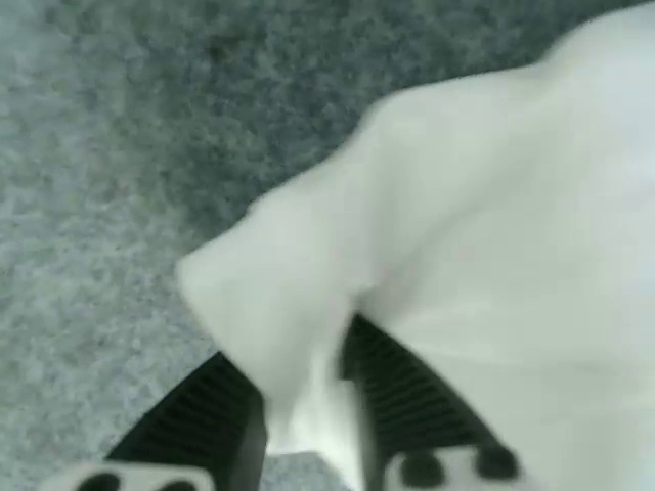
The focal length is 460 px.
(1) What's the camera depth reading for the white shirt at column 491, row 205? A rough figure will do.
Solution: 10 centimetres.
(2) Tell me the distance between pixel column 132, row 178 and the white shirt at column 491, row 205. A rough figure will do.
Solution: 8 centimetres.
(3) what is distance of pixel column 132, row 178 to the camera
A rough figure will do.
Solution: 10 centimetres.
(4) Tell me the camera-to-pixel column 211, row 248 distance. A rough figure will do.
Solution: 11 centimetres.
